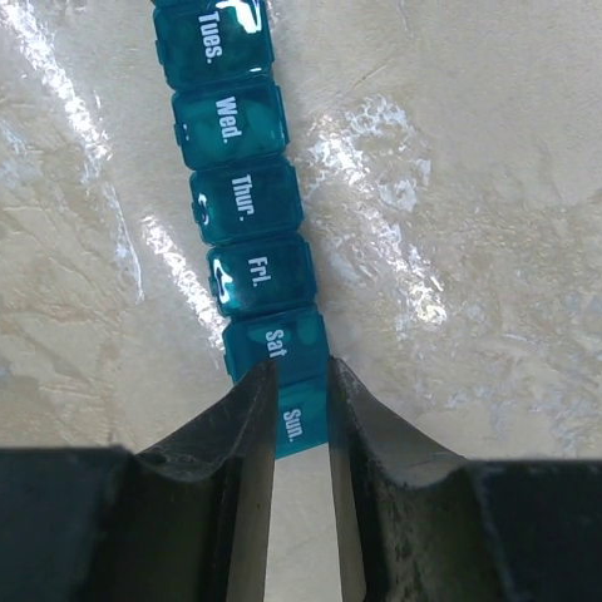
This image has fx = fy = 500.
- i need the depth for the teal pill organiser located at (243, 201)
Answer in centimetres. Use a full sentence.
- From the viewpoint of this photo, the teal pill organiser located at (243, 201) is 18.4 cm away.
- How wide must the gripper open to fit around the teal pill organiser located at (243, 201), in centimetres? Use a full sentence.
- The real-world width of the teal pill organiser located at (243, 201) is close to 2.8 cm.
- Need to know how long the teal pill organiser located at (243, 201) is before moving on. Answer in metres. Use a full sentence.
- The actual length of the teal pill organiser located at (243, 201) is close to 0.040 m.
